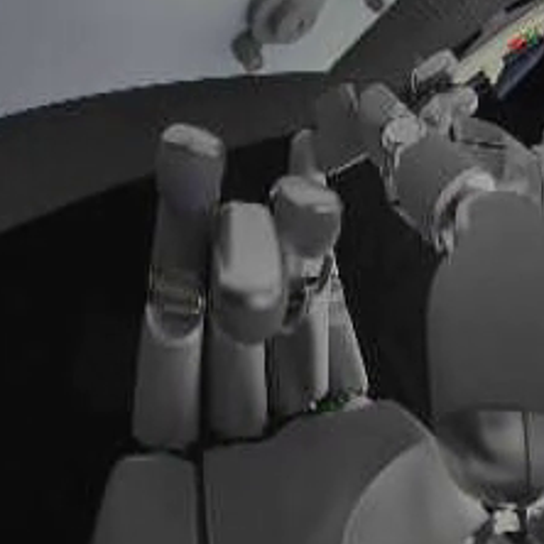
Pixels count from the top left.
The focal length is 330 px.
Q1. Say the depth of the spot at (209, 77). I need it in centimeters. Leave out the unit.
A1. 25.3

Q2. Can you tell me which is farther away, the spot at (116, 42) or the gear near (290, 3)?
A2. gear near (290, 3)

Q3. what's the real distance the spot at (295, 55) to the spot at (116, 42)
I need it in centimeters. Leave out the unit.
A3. 18.4

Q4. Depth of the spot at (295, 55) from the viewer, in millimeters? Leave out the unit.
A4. 292

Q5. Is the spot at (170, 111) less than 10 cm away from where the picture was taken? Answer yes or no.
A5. No.

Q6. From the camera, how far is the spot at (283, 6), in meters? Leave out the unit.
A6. 0.190

